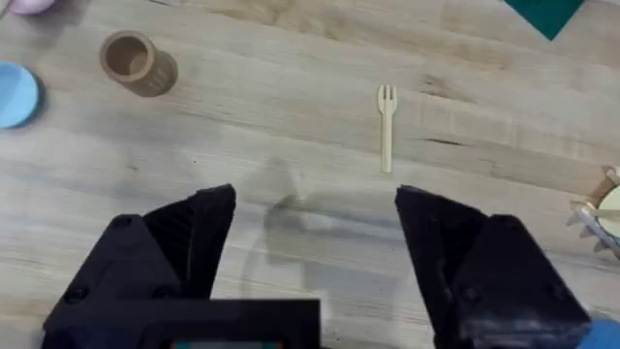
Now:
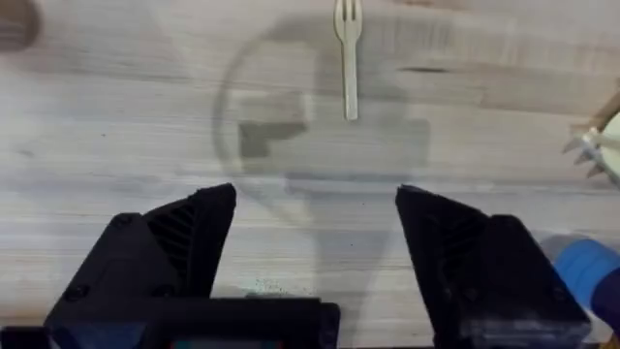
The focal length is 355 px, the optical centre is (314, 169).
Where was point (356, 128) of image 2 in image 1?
[389, 181]
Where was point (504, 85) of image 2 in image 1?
[508, 161]
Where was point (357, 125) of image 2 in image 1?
[391, 179]
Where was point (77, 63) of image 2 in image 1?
[191, 108]
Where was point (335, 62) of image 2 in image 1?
[376, 129]
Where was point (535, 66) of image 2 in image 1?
[532, 149]
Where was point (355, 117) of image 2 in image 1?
[388, 171]
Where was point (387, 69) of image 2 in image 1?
[416, 138]
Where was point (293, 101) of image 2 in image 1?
[341, 153]
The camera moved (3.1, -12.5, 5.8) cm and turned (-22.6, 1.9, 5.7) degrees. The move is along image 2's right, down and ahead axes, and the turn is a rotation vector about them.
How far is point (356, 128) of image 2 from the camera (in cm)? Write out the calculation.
Same point in image 1: (389, 181)
Lens distortion: small
With the camera's turn undone = (389, 181) rotated by (22.6, -1.9, -5.7) degrees = (375, 28)
Shift in y = 28 − 128 = -100 px
Pixels from centre = 28 − 169 = -141 px
Depth = (focal length × move down − pixels from centre × move ahead) ÷ shift = (355 × (-12.5) − (-141) × 5.8) ÷ (-100) = (-4437.5 − (-817.8)) ÷ (-100) = -3619.7 ÷ (-100) = 36.2 cm
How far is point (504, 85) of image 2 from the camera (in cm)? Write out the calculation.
Same point in image 1: (508, 161)
Lens distortion: small
With the camera's turn undone = (508, 161) rotated by (22.6, -1.9, -5.7) degrees = (503, -8)
Shift in y = -8 − 85 = -93 px
Pixels from centre = -8 − 169 = -177 px
Depth = (focal length × move down − pixels from centre × move ahead) ÷ shift = (355 × (-12.5) − (-177) × 5.8) ÷ (-93) = (-4437.5 − (-1026.6)) ÷ (-93) = -3410.9 ÷ (-93) = 36.7 cm
